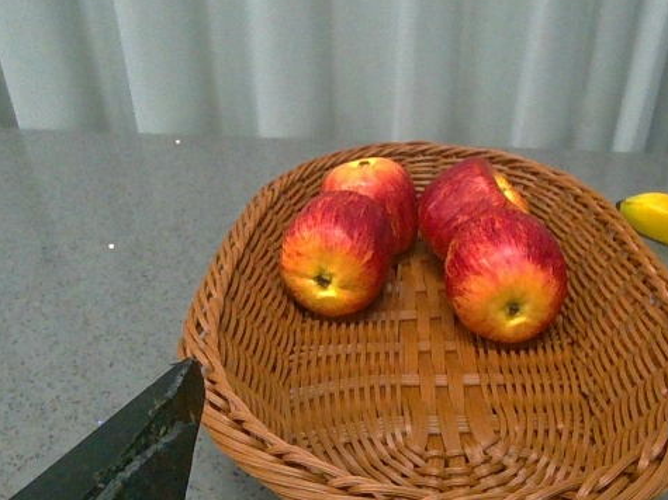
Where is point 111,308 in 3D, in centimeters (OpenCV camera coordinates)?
(-14.3, 3.8, 37.4)

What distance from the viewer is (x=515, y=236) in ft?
0.932

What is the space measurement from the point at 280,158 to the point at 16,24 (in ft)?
1.071

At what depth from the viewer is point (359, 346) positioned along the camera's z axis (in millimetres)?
311

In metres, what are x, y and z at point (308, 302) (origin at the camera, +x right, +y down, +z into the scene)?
(-0.014, 0.030, 0.321)

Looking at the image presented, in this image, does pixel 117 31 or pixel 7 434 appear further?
pixel 117 31

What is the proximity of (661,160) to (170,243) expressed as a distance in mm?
521

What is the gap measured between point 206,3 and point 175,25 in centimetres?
4.2

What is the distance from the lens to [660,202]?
0.434 m

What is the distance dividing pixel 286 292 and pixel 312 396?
0.243ft

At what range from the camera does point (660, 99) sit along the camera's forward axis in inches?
23.95

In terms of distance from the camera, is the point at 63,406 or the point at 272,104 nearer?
the point at 63,406

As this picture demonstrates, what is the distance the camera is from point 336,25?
625 mm

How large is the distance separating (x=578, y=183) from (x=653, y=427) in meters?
0.202

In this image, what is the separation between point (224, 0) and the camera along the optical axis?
2.032 ft

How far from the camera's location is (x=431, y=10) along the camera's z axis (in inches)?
22.86

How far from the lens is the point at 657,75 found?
57.8cm

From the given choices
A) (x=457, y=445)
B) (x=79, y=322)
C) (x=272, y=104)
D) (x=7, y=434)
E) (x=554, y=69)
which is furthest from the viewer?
(x=272, y=104)

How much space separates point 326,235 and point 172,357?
0.376ft

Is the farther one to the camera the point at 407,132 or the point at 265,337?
the point at 407,132

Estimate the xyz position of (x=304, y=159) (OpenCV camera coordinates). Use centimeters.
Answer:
(-3.1, -9.7, 60.6)

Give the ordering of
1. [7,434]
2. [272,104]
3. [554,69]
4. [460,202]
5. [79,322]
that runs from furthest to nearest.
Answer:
1. [272,104]
2. [554,69]
3. [79,322]
4. [460,202]
5. [7,434]

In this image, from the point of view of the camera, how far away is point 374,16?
23.72 inches
